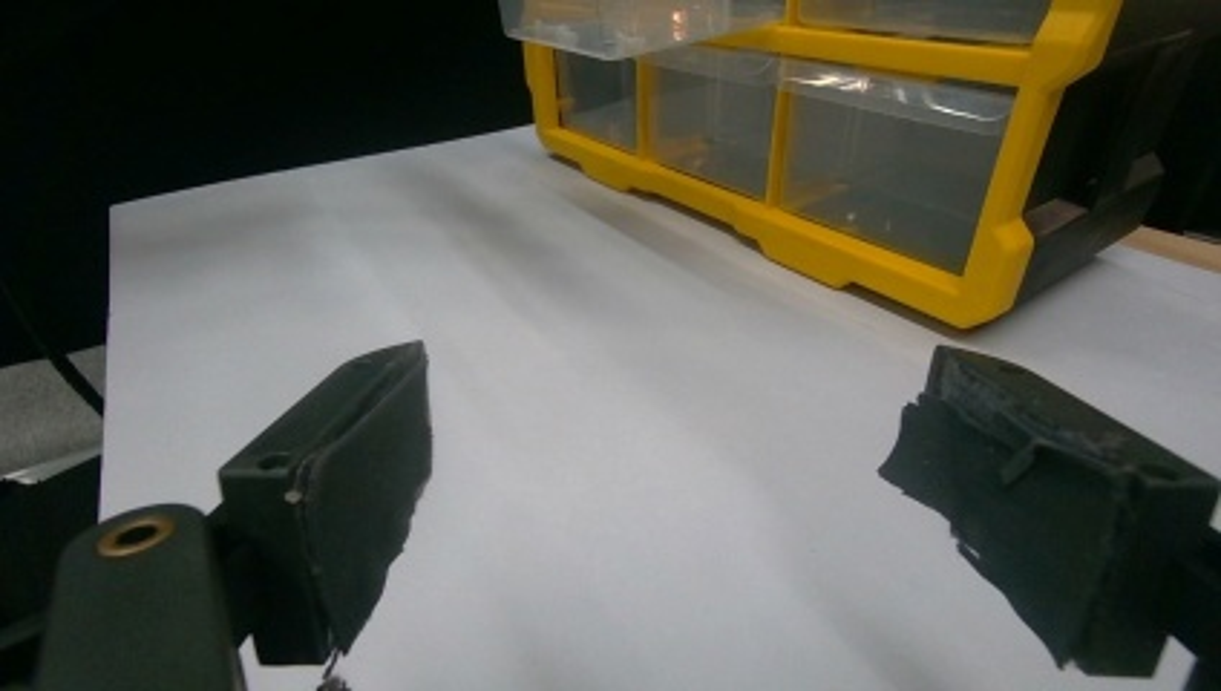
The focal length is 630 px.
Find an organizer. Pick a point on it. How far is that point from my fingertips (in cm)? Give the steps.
Where the fingertips would meet: at (658, 381), depth ≈ 11.2 cm
Organizer: at (908, 136), depth ≈ 27.8 cm
Forward = object depth - fingertip depth = 27.8 - 11.2 = 16.6 cm
Right of the fingertips ≈ 12.5 cm
Down from the fingertips ≈ -10.0 cm
Straight-line distance = √(forward² + right² + down²) = √(16.6² + 12.5² + (-10.0)²) = 23.1 cm
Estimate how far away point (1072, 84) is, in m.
0.230
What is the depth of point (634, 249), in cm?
38.1
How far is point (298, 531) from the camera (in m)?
0.066
